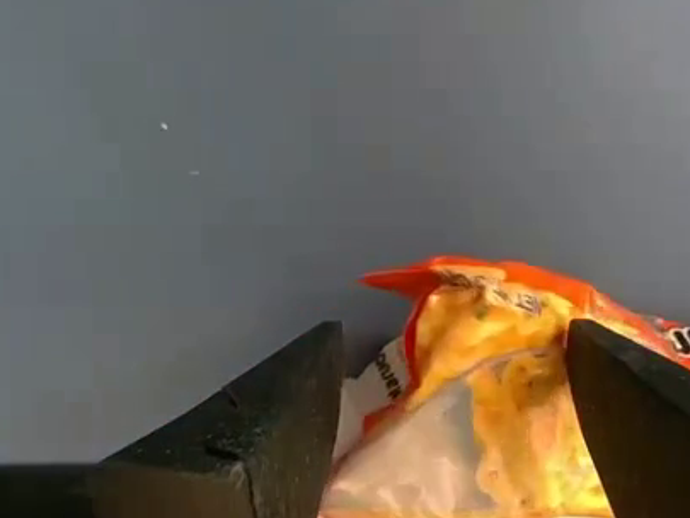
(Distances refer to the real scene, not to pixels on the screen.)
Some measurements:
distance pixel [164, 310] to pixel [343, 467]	0.053 meters.
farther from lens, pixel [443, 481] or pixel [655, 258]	Pixel [655, 258].
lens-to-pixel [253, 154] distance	0.119 meters.
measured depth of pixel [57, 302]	0.124 meters.
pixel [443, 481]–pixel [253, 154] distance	0.075 meters.
